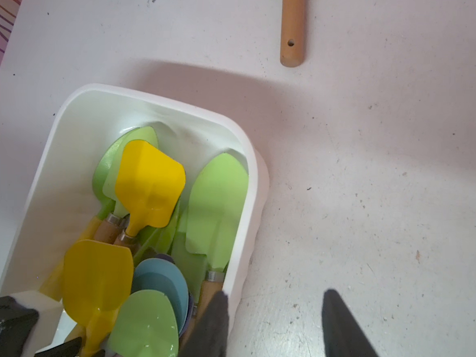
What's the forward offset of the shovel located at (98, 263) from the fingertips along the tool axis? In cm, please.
12.3
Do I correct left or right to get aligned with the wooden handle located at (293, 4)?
right
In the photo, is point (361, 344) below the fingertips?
yes
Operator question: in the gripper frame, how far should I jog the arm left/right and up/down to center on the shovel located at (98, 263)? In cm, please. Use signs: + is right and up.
(-16.7, -11.6)
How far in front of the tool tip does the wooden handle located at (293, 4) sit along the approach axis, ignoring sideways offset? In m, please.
0.240
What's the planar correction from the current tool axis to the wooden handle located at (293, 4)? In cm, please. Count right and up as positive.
(1.7, 8.8)
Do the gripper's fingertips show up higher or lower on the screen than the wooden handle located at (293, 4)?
lower
